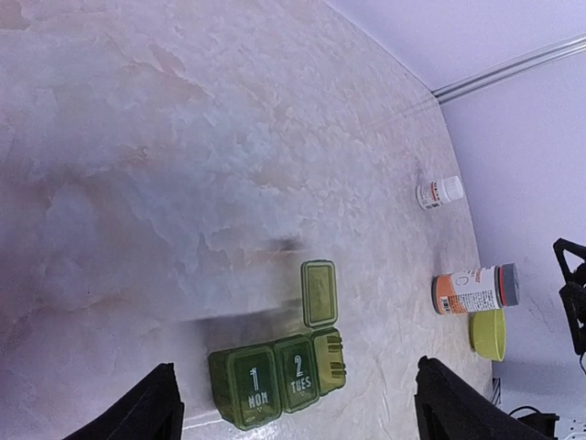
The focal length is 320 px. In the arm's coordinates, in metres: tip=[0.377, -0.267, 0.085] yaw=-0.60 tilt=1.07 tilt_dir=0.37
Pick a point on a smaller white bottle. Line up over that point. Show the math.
Smaller white bottle: pixel (438, 192)
Spot straight below the gripper: (187, 362)
Offset right in the picture: about 0.308 m
Offset up in the picture: about 0.179 m
Picture right, in the arm's axes = (cos(yaw), sin(yaw)) = (cos(-0.60), sin(-0.60)) = (0.825, -0.565)
Picture up, in the arm's axes = (-sin(yaw), cos(yaw)) = (0.565, 0.825)
Move = offset right * picture right + offset up * picture up = 0.308 * (0.825, -0.565) + 0.179 * (0.565, 0.825) = (0.355, -0.026) m
Target = tip + move = (0.377, -0.267) + (0.355, -0.026) = (0.732, -0.293) m
Distance to move = sqrt(0.355^2 + (-0.026)^2) = 0.356 m
Lined up already (within 0.02 m)? 0.356 >= 0.02, so no
